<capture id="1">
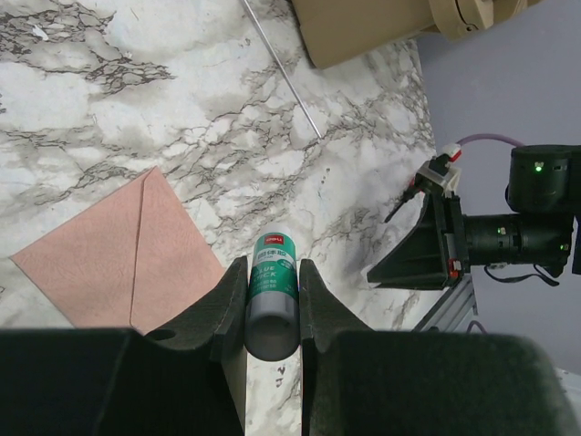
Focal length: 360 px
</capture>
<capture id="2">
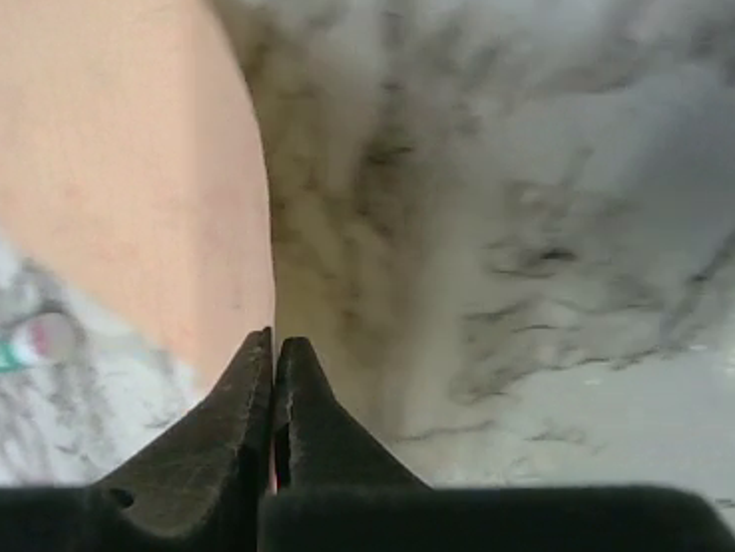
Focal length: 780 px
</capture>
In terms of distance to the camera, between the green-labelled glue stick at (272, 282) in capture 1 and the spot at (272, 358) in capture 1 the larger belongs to the green-labelled glue stick at (272, 282) in capture 1.
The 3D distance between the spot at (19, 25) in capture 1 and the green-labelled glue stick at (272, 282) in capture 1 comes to 23.6 centimetres.
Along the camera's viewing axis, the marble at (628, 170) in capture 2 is 13.4 centimetres out.
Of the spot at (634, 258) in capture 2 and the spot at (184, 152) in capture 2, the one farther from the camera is the spot at (184, 152) in capture 2.
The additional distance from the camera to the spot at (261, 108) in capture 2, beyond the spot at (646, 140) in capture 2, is 4.9 centimetres.
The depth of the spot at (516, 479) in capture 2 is 19.2 centimetres.
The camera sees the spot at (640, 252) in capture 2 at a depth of 14.1 centimetres.
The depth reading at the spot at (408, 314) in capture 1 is 55.7 centimetres.
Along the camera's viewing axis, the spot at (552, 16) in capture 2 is 12.8 centimetres out.
